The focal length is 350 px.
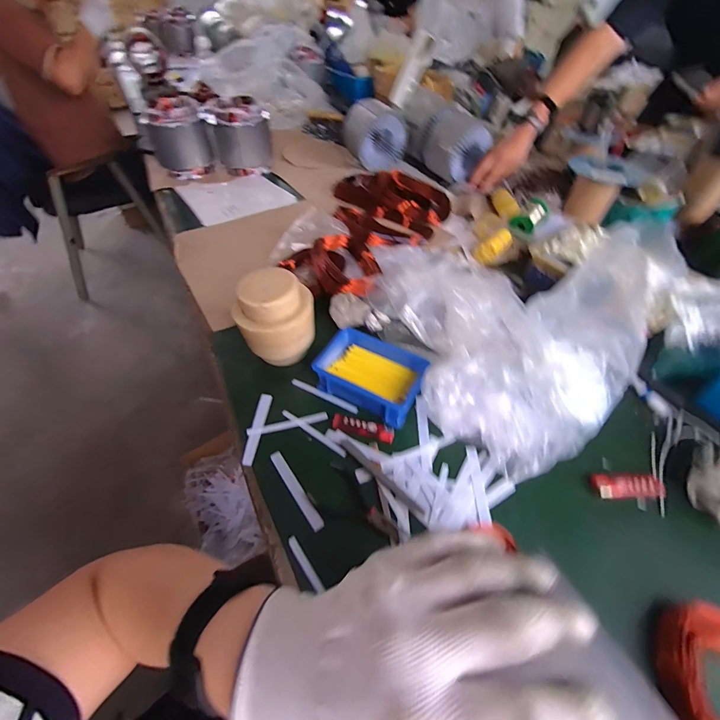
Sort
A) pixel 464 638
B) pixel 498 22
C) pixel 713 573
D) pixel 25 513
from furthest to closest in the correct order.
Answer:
pixel 498 22, pixel 25 513, pixel 713 573, pixel 464 638

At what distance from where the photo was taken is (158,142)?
1.012 metres

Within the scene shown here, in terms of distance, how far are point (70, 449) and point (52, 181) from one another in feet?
3.760

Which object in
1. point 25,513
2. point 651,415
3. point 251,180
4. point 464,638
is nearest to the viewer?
point 464,638

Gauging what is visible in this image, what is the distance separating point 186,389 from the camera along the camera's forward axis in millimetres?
1467

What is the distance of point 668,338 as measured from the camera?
1.834 feet

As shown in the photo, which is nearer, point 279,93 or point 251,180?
point 251,180

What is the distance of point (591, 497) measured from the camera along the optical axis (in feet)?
1.405

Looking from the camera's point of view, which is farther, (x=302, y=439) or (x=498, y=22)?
(x=498, y=22)

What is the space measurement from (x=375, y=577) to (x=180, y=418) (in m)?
1.532

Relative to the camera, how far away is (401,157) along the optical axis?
1.051 m

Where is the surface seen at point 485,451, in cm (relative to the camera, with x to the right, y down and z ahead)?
(16.6, 12.1, 45.9)

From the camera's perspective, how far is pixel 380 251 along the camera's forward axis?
712 millimetres

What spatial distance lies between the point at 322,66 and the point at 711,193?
1414 millimetres

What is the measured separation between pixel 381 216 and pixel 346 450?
622 millimetres

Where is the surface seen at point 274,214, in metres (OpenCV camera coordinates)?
(-0.211, -0.361, 0.857)

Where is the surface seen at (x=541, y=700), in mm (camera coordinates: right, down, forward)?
(63, 119, 121)

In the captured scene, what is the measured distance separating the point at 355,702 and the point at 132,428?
1614 millimetres

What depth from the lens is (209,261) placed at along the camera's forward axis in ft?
2.517

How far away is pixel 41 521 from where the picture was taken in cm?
129.8

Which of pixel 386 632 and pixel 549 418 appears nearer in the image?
pixel 386 632

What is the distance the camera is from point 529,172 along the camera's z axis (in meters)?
0.863

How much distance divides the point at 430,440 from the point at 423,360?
11.1 centimetres
